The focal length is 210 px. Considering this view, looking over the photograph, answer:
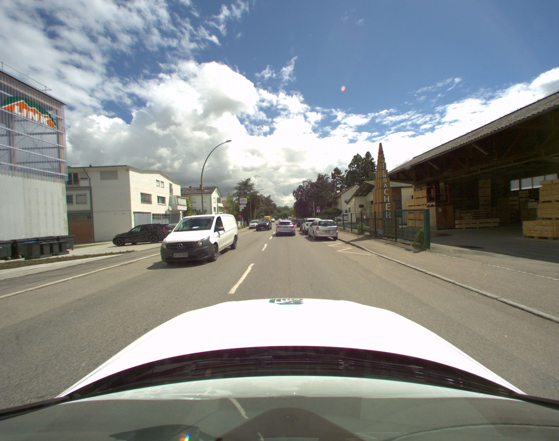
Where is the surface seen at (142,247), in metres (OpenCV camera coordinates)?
(-9.80, 1.94, 14.49)

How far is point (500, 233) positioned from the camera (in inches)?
508

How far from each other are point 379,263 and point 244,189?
57768 mm

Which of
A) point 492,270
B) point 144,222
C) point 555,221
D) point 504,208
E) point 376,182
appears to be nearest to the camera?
point 492,270

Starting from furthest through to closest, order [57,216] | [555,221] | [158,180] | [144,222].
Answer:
[158,180] → [144,222] → [57,216] → [555,221]

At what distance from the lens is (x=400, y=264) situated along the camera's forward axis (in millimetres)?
6935

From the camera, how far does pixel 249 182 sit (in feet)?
201

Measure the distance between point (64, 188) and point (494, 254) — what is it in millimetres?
28683

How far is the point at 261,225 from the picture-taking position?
29752 millimetres

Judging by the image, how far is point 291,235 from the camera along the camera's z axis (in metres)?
19.6

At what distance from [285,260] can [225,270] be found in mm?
2254

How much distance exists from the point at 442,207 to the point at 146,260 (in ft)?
69.6

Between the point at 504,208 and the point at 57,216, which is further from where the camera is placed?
the point at 504,208

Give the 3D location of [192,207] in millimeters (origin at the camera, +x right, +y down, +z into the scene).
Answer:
(-26256, -3384, 60677)

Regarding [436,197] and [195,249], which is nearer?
[195,249]

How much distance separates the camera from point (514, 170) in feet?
68.4

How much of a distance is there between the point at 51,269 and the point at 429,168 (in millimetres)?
26883

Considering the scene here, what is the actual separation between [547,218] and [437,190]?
7894 mm

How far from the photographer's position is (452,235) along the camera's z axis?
1341 centimetres

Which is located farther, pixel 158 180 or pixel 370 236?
pixel 158 180

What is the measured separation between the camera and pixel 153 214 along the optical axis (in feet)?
113

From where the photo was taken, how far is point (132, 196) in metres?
28.1

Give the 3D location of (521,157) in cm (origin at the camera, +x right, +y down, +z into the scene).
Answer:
(1404, -361, 1235)
